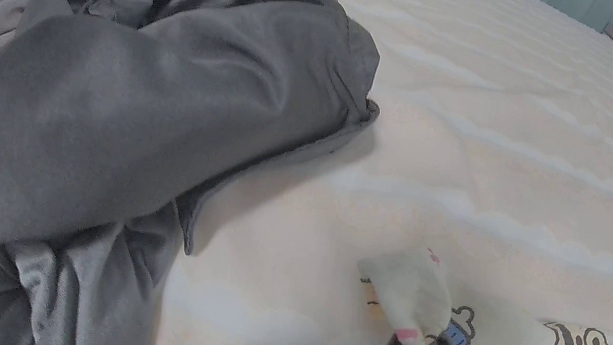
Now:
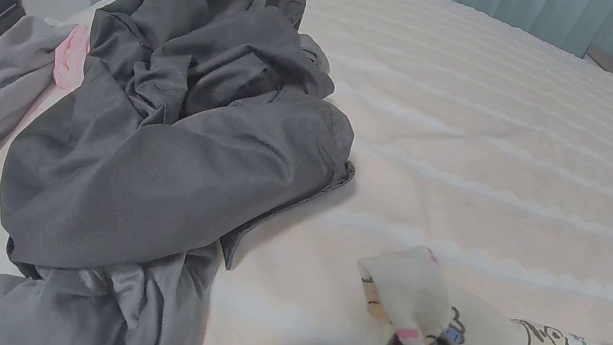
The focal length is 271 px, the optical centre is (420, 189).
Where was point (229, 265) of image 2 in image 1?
[190, 248]
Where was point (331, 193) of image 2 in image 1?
[344, 143]
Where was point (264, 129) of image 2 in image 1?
[245, 33]
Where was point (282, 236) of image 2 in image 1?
[271, 205]
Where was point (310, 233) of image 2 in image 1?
[312, 201]
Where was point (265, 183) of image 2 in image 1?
[238, 108]
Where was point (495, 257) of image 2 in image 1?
[559, 237]
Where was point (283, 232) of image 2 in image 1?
[274, 200]
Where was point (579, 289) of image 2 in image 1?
out of view
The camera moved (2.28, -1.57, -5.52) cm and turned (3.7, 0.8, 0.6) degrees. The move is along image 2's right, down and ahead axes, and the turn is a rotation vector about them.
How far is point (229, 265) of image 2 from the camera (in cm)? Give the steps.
In image 1: (190, 248)
Lens distortion: too large to triangulate
Estimated depth ≈ 13.5 cm
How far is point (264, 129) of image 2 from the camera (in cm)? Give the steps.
In image 1: (245, 33)
Lens distortion: too large to triangulate
Estimated depth ≈ 13.3 cm
